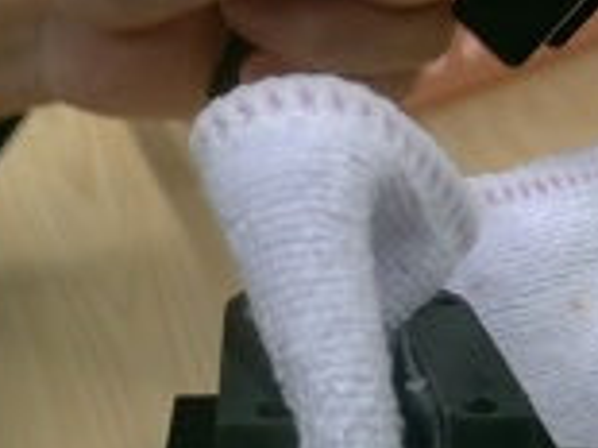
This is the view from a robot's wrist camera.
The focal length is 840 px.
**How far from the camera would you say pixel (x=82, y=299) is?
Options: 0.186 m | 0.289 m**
0.289 m

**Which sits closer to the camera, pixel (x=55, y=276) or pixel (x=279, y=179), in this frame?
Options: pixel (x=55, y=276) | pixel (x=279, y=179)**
pixel (x=279, y=179)

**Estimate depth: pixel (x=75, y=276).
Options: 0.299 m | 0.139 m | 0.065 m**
0.299 m

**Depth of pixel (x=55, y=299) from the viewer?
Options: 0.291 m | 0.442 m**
0.291 m

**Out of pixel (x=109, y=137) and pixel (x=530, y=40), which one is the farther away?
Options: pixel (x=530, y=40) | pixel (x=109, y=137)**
pixel (x=109, y=137)

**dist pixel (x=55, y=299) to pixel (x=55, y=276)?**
0.012 m

